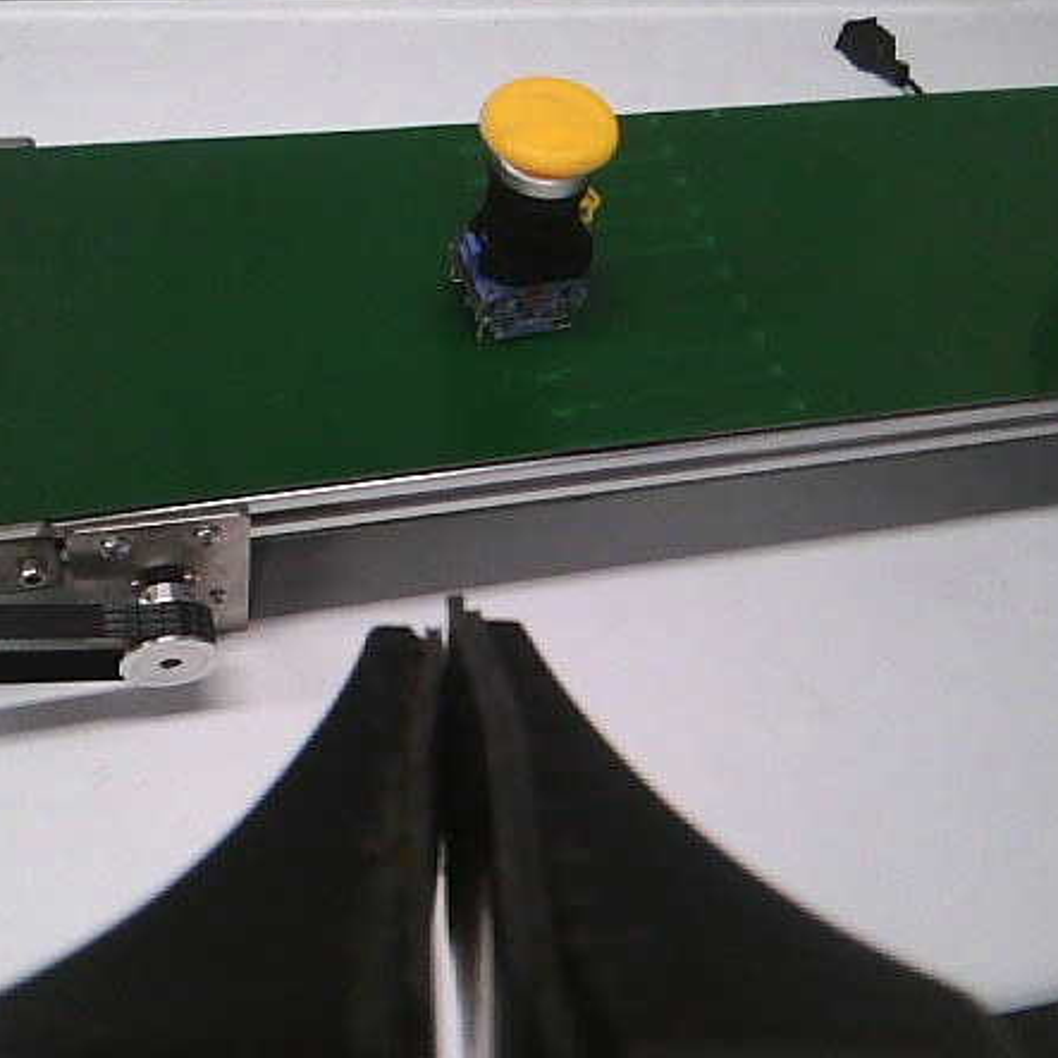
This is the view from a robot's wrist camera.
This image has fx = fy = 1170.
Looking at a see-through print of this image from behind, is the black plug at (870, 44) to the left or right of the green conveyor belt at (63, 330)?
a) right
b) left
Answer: b) left
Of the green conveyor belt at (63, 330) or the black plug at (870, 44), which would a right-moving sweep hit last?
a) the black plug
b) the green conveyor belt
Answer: a) the black plug
